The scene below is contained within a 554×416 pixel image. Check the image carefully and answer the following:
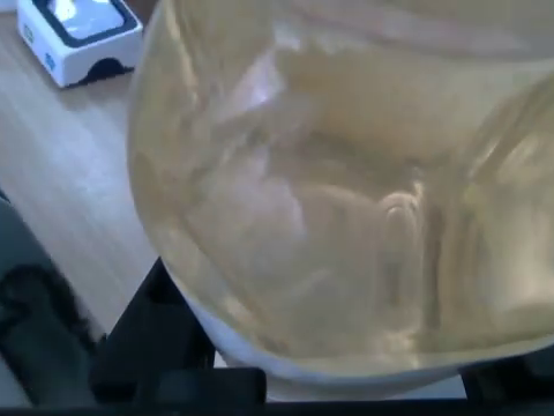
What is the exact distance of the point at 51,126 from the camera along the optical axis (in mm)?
449

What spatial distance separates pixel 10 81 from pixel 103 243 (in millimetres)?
231

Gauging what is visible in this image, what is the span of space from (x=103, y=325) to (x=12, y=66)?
1.094ft

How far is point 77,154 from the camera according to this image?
1.465 ft

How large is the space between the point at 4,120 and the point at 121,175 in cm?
13.7

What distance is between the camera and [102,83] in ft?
1.640

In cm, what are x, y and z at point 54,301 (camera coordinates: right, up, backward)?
(-57.4, -24.1, -100.2)

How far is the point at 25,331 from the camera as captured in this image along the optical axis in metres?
0.950

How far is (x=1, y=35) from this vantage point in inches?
18.87

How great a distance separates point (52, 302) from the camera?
3.281ft

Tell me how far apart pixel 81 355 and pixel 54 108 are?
0.737m

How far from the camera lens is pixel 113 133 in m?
0.475

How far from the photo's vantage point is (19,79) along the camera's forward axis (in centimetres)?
46.2

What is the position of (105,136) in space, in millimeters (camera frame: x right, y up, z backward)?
(-208, 87, -469)

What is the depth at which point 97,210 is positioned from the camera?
425 mm

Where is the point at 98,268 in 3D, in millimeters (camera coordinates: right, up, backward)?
(-183, -63, -399)

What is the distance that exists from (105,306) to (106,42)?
304mm
